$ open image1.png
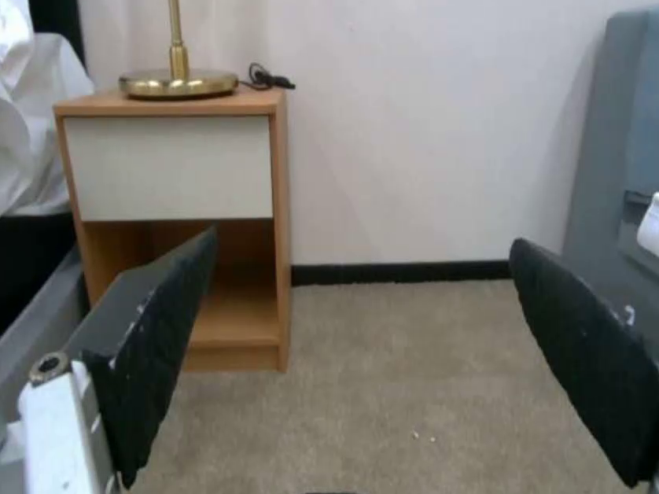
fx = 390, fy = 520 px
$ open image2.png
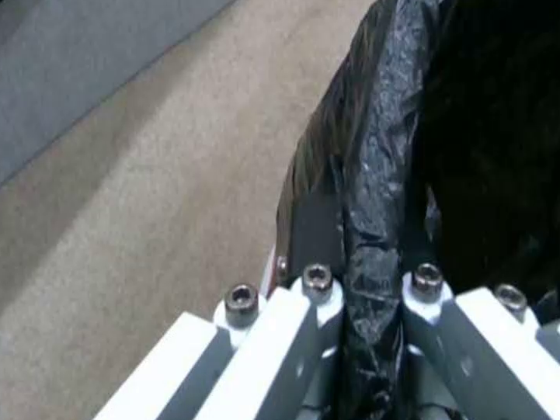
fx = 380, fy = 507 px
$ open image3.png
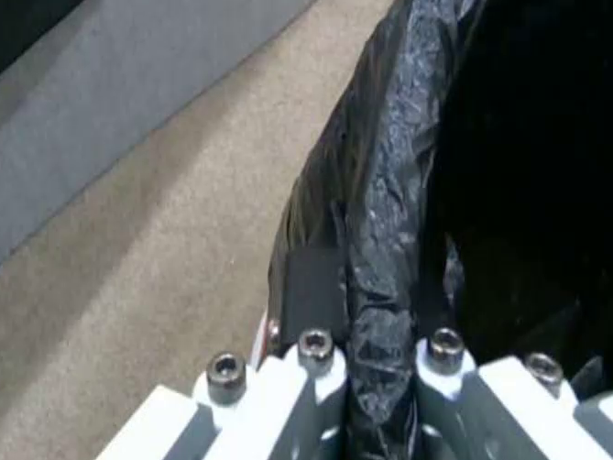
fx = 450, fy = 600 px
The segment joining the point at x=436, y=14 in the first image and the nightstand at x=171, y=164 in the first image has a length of seventy centimetres.
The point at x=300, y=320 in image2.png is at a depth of eight centimetres.
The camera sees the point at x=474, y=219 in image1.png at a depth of one hundred twelve centimetres.
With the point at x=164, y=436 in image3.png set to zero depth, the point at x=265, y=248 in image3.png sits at forty-five centimetres.
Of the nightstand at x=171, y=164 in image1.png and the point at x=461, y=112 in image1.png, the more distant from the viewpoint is the point at x=461, y=112 in image1.png.
